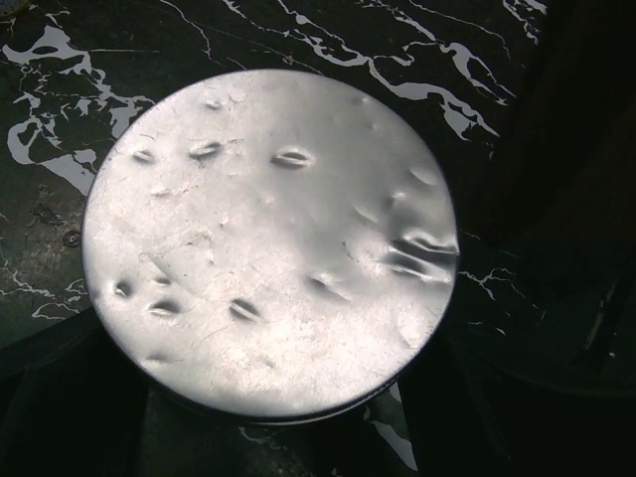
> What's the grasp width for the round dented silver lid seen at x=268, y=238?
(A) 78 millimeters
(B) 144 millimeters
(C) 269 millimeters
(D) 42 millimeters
(A) 78 millimeters
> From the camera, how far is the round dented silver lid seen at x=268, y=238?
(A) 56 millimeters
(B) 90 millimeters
(B) 90 millimeters
